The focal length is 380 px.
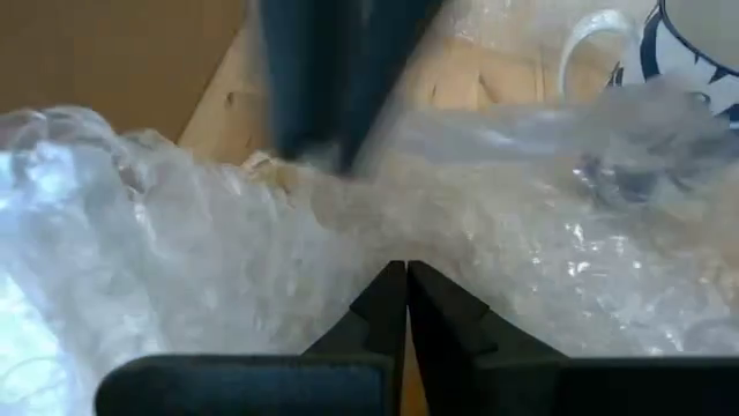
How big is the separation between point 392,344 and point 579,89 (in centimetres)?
31.4

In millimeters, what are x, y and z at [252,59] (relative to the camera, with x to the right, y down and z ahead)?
(-98, -125, 304)

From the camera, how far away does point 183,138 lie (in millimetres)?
255

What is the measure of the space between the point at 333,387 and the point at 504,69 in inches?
12.94

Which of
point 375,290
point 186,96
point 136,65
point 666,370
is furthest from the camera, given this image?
point 186,96

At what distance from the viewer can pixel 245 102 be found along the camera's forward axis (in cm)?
27.7

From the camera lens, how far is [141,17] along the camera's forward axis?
0.650 ft

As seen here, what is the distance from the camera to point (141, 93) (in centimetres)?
21.0

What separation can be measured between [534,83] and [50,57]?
1.017 feet

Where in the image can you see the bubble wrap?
(397,249)

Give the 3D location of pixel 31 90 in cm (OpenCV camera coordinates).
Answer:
(-13.9, -5.0, 15.1)

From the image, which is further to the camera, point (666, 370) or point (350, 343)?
point (350, 343)

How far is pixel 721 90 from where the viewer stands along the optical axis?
0.548ft

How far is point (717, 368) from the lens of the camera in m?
0.035

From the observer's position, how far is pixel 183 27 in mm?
232

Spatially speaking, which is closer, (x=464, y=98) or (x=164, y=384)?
(x=164, y=384)

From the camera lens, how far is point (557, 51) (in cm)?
32.7

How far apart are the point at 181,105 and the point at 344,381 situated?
260mm
